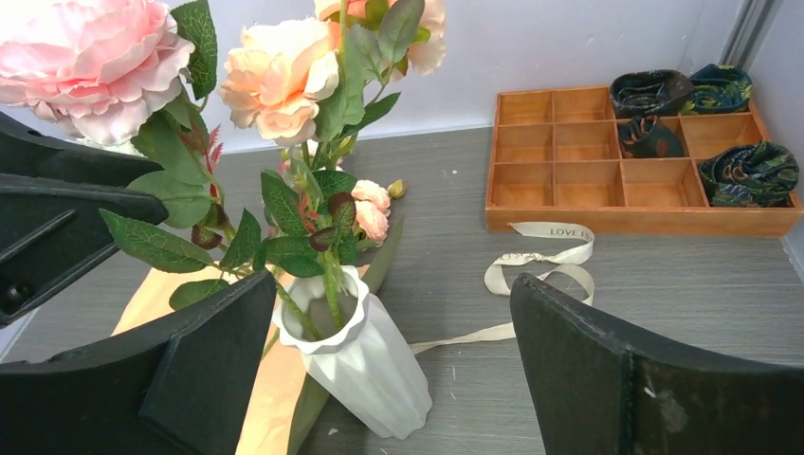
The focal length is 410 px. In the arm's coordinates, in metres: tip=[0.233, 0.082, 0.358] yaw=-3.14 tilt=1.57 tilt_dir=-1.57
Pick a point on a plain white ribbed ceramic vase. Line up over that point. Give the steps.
Plain white ribbed ceramic vase: pixel (361, 364)
Where the gripper would land: below the image
Error right in the image ≈ -0.059 m
Error up in the image ≈ 0.034 m
Image right, in the arm's axes = (cos(yaw), sin(yaw)) = (cos(-3.14), sin(-3.14)) = (-1.000, -0.002)
Image up, in the arm's axes = (-sin(yaw), cos(yaw)) = (0.002, -1.000)
Move = error right * image right + error up * image up = -0.059 * (-1.000, -0.002) + 0.034 * (0.002, -1.000) = (0.059, -0.034) m
Target = tip + move = (0.233, 0.082) + (0.059, -0.034) = (0.292, 0.048) m
Distance to move = sqrt(0.059^2 + (-0.034)^2) = 0.068 m
Lined up already (within 0.02 m)? 0.068 >= 0.02, so no
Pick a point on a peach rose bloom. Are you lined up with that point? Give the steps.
Peach rose bloom: pixel (283, 65)
Where the gripper would land: below the image
Error right in the image ≈ -0.045 m
Error up in the image ≈ 0.107 m
Image right, in the arm's axes = (cos(yaw), sin(yaw)) = (cos(-3.14), sin(-3.14)) = (-1.000, -0.002)
Image up, in the arm's axes = (-sin(yaw), cos(yaw)) = (0.002, -1.000)
Move = error right * image right + error up * image up = -0.045 * (-1.000, -0.002) + 0.107 * (0.002, -1.000) = (0.045, -0.107) m
Target = tip + move = (0.233, 0.082) + (0.045, -0.107) = (0.278, -0.025) m
Distance to move = sqrt(0.045^2 + (-0.107)^2) = 0.116 m
Lined up (within 0.02 m)? 0.116 >= 0.02, so no
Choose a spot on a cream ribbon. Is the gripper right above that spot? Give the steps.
Cream ribbon: pixel (574, 256)
Where the gripper would land: below the image
Error right in the image ≈ 0.152 m
Error up in the image ≈ 0.225 m
Image right, in the arm's axes = (cos(yaw), sin(yaw)) = (cos(-3.14), sin(-3.14)) = (-1.000, -0.002)
Image up, in the arm's axes = (-sin(yaw), cos(yaw)) = (0.002, -1.000)
Move = error right * image right + error up * image up = 0.152 * (-1.000, -0.002) + 0.225 * (0.002, -1.000) = (-0.152, -0.225) m
Target = tip + move = (0.233, 0.082) + (-0.152, -0.225) = (0.081, -0.143) m
Distance to move = sqrt((-0.152)^2 + (-0.225)^2) = 0.272 m
Lined up (within 0.02 m)? 0.272 >= 0.02, so no
